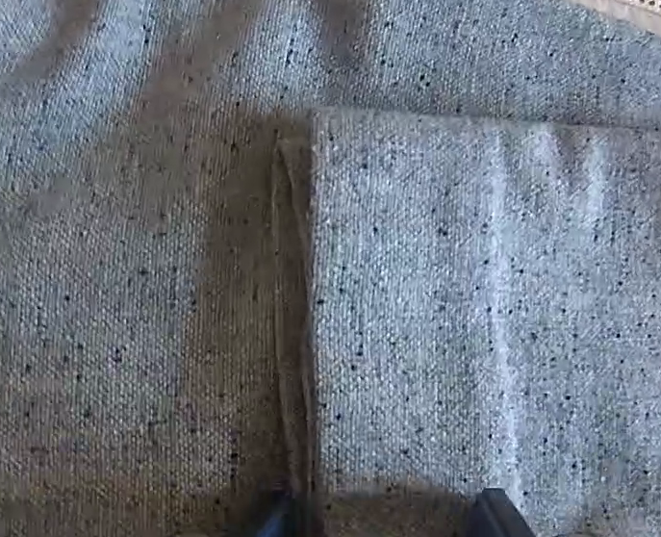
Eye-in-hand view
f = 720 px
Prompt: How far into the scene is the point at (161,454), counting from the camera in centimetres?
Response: 14.3 centimeters

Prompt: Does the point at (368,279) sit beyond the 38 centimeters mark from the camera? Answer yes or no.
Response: no

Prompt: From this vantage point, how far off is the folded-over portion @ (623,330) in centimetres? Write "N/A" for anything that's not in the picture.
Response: 16.8 centimeters

